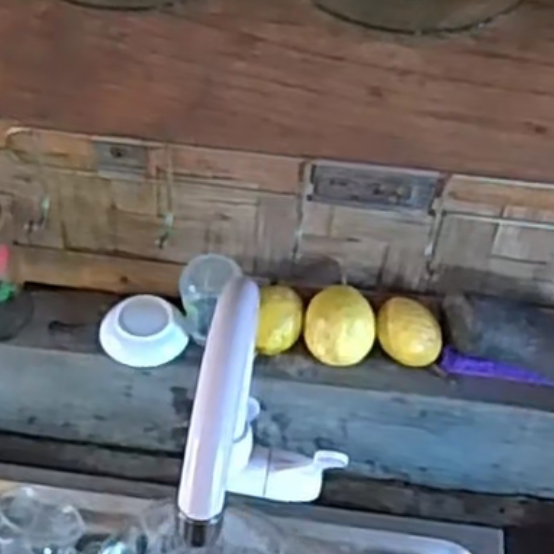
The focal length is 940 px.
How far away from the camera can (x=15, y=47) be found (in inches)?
18.51

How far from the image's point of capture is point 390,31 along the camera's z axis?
0.491 m

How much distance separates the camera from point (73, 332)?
2.463 ft

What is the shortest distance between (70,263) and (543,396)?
1.283 feet

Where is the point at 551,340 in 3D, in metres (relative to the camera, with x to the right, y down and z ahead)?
(0.200, 0.046, 0.710)

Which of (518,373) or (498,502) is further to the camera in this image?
(498,502)

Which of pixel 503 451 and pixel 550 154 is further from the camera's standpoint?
pixel 503 451

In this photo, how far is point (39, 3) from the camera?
488 mm

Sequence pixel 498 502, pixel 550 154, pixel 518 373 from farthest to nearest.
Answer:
pixel 498 502, pixel 518 373, pixel 550 154

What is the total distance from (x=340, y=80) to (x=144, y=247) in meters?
0.329

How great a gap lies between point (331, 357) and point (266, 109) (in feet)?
0.991

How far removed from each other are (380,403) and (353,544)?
0.403 feet

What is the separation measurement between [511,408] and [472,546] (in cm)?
12.4

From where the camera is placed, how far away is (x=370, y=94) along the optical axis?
0.469 metres

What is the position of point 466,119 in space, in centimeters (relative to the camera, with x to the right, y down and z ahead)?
(9.0, -7.6, 46.4)

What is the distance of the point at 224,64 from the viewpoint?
471 millimetres

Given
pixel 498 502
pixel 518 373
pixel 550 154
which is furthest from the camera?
pixel 498 502

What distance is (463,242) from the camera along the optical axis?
73.2cm

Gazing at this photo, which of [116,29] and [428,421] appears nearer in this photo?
[116,29]

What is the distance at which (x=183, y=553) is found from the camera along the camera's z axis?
56.0cm

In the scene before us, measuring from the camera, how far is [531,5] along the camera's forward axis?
50.1 cm

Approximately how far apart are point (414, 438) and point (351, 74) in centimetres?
38.4

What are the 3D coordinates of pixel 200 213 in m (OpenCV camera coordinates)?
(-0.060, -0.050, 0.738)
